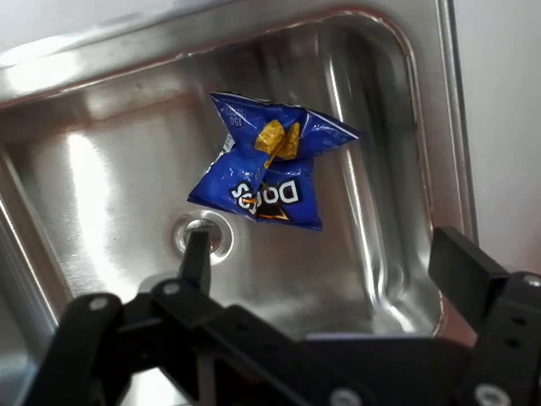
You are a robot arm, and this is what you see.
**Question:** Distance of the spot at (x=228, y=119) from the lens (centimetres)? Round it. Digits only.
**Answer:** 36

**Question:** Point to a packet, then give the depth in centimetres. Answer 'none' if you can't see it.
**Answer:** (x=267, y=161), 36 centimeters

